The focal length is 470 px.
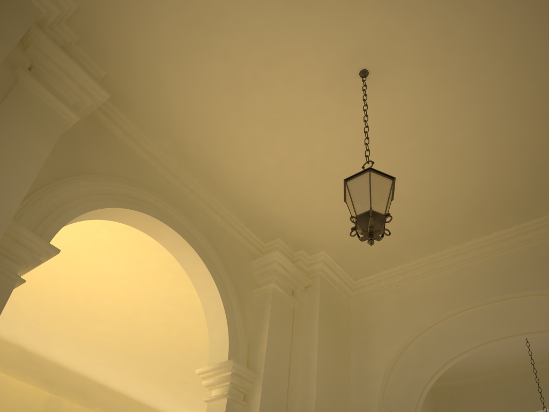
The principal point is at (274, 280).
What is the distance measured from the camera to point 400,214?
6978 millimetres

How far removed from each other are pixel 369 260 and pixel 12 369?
10891 mm

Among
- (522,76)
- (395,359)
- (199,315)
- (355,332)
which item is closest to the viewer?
(522,76)

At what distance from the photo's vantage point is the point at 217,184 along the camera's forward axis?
6.83 m

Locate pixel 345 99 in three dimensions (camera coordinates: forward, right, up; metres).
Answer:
(5.56, 0.84, 2.15)

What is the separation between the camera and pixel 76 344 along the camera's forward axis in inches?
459

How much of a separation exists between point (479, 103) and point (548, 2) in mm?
1142

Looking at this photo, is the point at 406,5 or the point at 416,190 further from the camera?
the point at 416,190

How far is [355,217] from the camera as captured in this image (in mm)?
3876

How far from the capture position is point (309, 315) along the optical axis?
7.50 metres

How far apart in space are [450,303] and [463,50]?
3.62m

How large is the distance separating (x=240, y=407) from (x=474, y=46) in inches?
197

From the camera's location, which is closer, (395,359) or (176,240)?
(176,240)

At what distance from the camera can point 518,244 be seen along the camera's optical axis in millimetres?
6935

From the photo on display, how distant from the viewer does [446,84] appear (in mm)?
5297

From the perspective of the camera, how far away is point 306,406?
21.6ft

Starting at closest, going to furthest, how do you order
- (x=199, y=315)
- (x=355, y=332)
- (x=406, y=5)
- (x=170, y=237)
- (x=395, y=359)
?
(x=406, y=5), (x=170, y=237), (x=395, y=359), (x=355, y=332), (x=199, y=315)

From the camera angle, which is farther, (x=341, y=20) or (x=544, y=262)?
(x=544, y=262)

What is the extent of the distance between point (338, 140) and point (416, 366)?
12.9 feet

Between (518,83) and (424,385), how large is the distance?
192 inches

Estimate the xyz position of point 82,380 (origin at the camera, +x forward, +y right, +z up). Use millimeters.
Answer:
(13508, -5530, -2866)

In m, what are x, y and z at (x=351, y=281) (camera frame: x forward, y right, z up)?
(8.32, 1.37, -0.01)

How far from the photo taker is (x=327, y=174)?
21.3 feet
